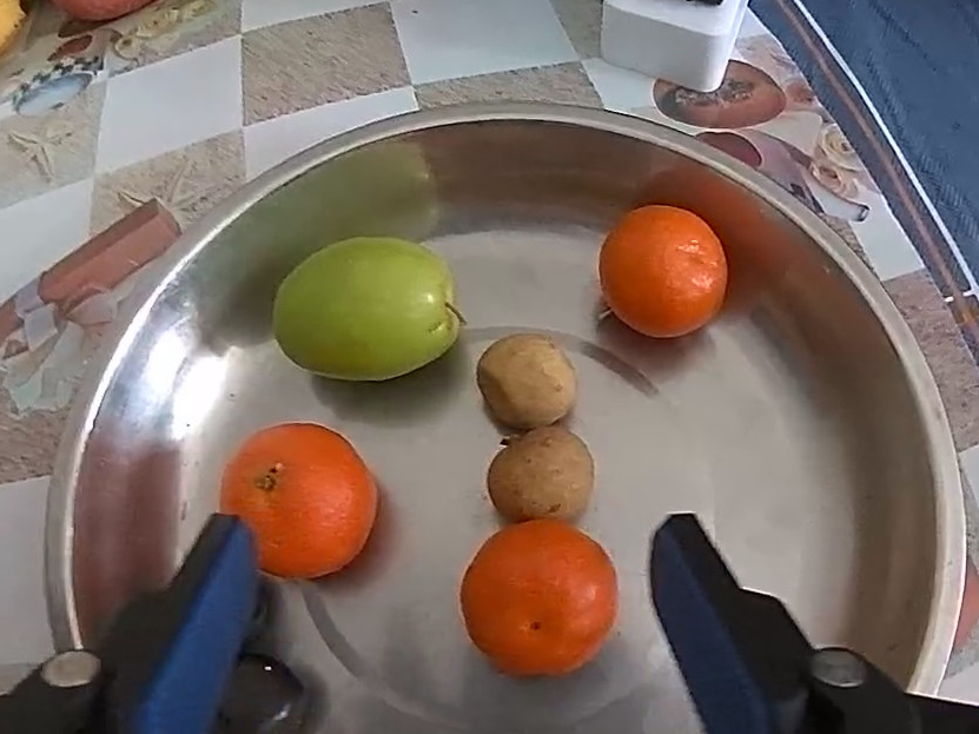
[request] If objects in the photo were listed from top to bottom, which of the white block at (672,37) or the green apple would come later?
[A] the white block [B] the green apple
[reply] [B] the green apple
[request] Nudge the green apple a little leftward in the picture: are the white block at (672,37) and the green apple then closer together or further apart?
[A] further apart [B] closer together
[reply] [A] further apart
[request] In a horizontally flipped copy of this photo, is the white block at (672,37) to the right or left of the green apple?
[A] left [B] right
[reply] [A] left
